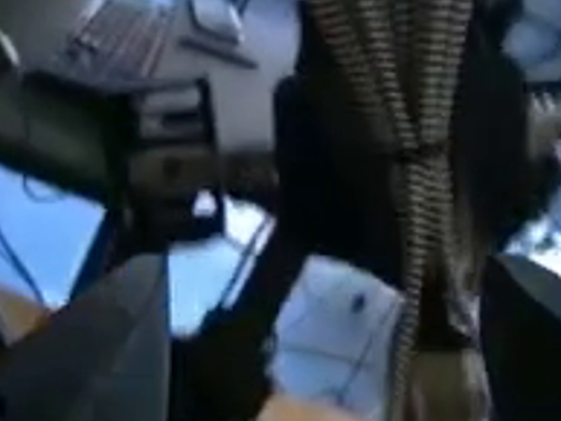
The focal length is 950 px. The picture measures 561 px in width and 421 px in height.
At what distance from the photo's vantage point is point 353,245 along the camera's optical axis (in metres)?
0.267

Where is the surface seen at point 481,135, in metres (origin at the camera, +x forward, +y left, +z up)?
(0.267, -0.056, 0.022)

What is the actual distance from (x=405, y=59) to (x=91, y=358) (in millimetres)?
153

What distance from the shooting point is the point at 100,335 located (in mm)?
83

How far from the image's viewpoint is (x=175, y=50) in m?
1.431

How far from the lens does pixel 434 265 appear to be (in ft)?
0.728

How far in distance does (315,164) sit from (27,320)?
715mm

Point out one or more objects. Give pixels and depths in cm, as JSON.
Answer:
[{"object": "table", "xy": [24, 4], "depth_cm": 149.1}]

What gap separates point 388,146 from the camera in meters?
0.220

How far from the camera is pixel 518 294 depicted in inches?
3.84

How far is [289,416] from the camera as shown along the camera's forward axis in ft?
3.385

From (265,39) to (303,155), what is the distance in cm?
139.2

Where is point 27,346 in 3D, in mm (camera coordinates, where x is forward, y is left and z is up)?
(81, 22, -11)

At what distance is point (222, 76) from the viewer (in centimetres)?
141.1
